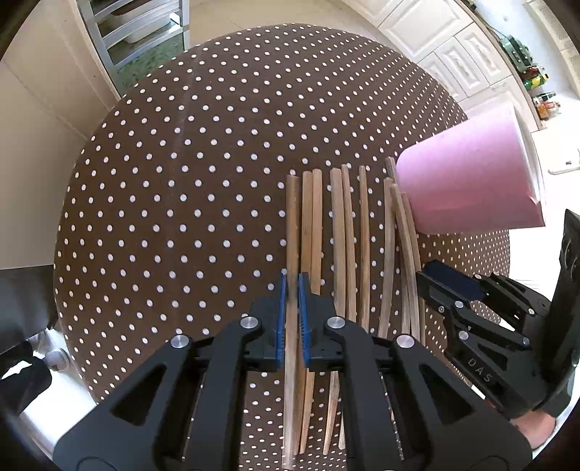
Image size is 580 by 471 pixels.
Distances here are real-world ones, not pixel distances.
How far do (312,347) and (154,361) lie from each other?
0.171 ft

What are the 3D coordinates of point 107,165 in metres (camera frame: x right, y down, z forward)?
(-0.093, -0.029, 0.081)

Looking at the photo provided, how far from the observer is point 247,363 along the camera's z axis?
0.062 metres

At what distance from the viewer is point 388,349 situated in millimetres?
65

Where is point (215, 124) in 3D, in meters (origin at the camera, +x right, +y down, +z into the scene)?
(-0.039, -0.050, 0.101)

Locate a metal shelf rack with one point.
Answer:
(141, 25)

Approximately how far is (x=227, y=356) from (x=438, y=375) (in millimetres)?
65

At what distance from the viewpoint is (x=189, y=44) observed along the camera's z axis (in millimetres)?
726

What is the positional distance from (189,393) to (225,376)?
1.7cm

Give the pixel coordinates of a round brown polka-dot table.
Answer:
(181,180)

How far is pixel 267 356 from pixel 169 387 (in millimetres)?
33

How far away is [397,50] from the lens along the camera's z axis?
1091 millimetres

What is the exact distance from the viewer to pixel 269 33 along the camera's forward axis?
0.381 ft

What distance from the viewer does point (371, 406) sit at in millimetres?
39

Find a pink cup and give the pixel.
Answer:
(467,180)

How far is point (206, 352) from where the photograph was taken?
0.064 metres

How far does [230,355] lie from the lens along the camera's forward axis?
2.24 inches
